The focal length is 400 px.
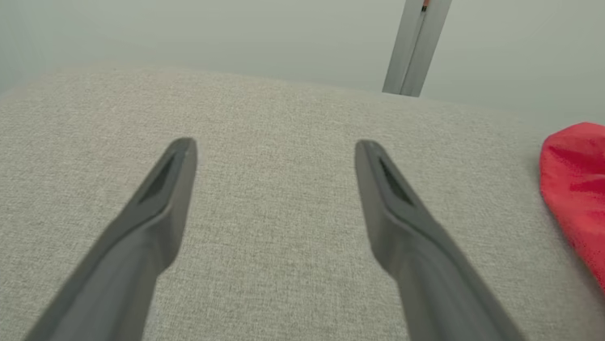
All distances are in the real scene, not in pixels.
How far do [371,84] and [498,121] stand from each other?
14.13 inches

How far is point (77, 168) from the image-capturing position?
0.290m

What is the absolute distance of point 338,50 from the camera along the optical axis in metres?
0.752

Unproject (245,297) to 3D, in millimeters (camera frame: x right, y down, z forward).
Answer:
(-33, 71, 228)

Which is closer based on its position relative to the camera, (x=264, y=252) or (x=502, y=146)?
(x=264, y=252)

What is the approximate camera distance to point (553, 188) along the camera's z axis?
1.072 ft

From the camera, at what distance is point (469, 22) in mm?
719

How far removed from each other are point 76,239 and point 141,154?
93 millimetres

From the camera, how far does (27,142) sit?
0.310 metres

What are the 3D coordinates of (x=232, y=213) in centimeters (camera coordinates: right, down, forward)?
(-4.9, 2.9, 27.3)

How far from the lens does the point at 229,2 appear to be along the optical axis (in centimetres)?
69.7

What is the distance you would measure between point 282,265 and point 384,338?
68mm

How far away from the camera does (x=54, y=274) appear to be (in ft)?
0.716

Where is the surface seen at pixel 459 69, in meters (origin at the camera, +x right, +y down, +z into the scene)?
(0.297, -0.194, 0.772)

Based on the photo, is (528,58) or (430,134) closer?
(430,134)

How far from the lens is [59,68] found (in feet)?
1.530

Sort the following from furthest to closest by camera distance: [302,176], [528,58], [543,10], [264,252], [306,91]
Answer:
[528,58] → [543,10] → [306,91] → [302,176] → [264,252]

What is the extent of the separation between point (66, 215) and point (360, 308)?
0.197m

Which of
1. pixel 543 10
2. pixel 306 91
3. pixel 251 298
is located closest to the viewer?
pixel 251 298

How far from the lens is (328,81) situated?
0.788 m

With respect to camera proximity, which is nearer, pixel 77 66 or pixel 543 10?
pixel 77 66

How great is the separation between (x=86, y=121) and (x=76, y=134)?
0.070 ft

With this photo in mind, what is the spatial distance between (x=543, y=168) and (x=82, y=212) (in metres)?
0.359
